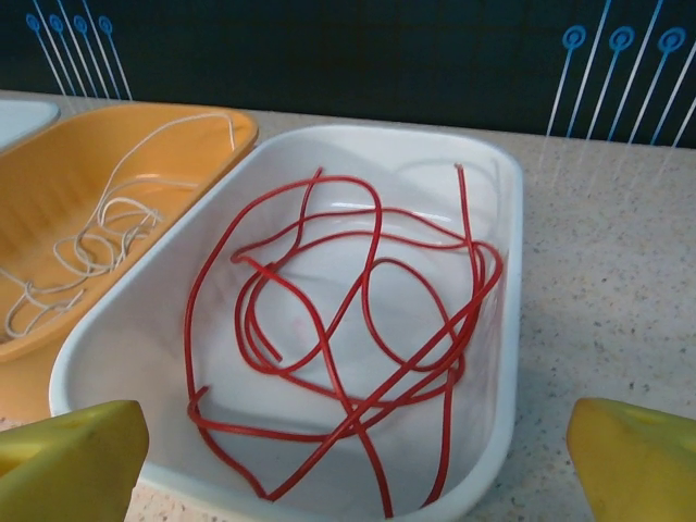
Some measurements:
(1) In order to align with the orange tray at 65,163, should the arm translate left or right? Tell me briefly.
Solution: It's left for the orange tray at 65,163.
(2) Compute the depth of the orange tray at 65,163 in camera coordinates. Tell me briefly.
Solution: Roughly 0.321 m.
